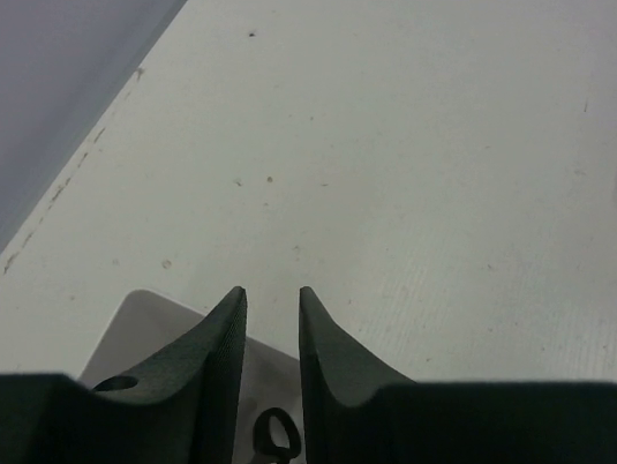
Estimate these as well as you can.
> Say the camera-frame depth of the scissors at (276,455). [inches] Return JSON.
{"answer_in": 10.1}
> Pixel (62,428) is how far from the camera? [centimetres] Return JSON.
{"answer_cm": 3.7}
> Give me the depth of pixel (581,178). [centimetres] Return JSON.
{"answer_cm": 32.8}
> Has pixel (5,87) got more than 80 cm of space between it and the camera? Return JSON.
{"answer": false}
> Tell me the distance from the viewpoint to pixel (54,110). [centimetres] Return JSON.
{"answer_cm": 44.1}
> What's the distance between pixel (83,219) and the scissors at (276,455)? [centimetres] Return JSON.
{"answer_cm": 26.6}
